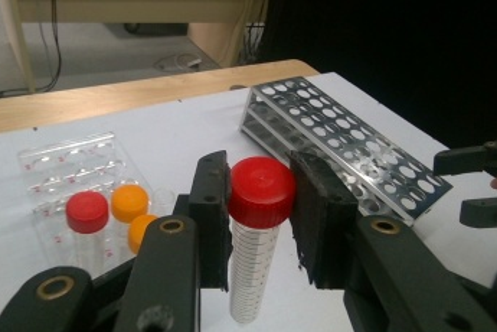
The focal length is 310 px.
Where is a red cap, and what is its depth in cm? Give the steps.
Pixel: (87, 211)
Opposite edges: (87, 192), (87, 233)
Apparent size = 233 − 192 = 41 px
Physical size ≈ 2.1 cm
Distance = focal length × physical size / apparent size = 310 × 2.1 / 41 = 15.9 cm
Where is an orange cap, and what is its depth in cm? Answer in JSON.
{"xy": [130, 197], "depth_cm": 17.7}
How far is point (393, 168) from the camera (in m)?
0.345
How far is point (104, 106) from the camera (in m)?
0.462
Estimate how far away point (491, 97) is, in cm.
86.3
